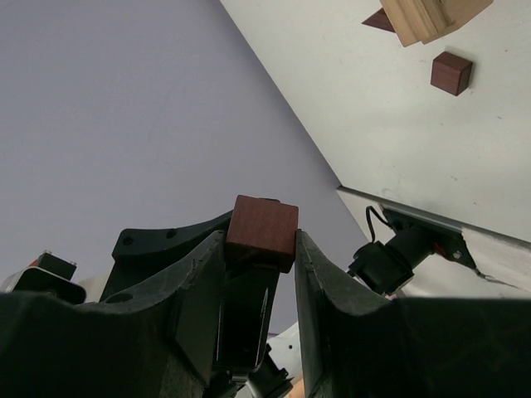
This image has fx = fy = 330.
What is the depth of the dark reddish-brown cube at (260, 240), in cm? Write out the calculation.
Real span: about 3.0 cm
Opposite edges: (257, 264), (268, 200)
Apparent span = sqrt((268 - 257)^2 + (264 - 200)^2) = 65 px
Distance from the camera = focal length * real span / apparent span = 330 * 3.0 / 65 = 15.2 cm
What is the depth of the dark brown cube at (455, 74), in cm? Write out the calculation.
Real span: about 3.4 cm
Opposite edges: (432, 66), (469, 80)
Apparent span = sqrt((469 - 432)^2 + (80 - 66)^2) = 40 px
Distance from the camera = focal length * real span / apparent span = 330 * 3.4 / 40 = 28.1 cm
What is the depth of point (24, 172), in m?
0.670
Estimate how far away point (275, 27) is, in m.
0.533
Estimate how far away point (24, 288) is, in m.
0.192
